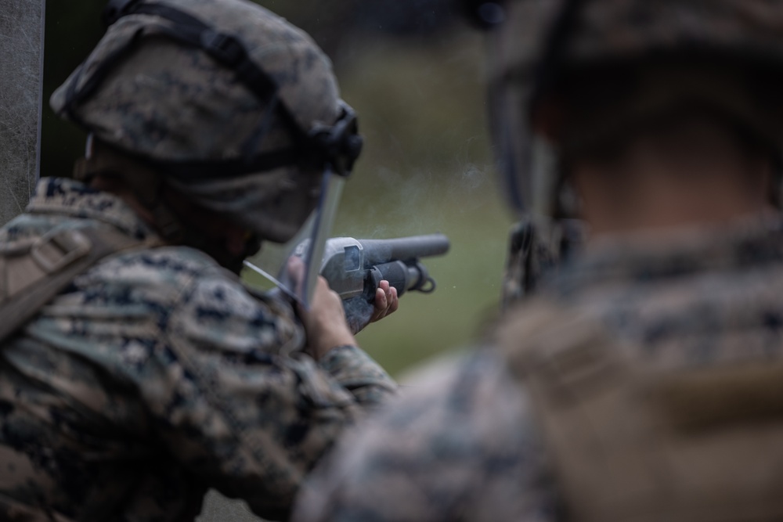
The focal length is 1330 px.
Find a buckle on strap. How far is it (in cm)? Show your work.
Position in the image: (59, 250)
Edges: (33, 258), (89, 239)
Size in pixels = sqrt((89 - 33)^2 + (258 - 239)^2) = 59 px
True size ≈ 5.0 cm
Depth = focal length * true size / size in pixels = 1330 * 5.0 / 59 = 112.7 cm
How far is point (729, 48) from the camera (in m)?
0.75
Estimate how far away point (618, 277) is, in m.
0.75
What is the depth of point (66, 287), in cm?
111.6
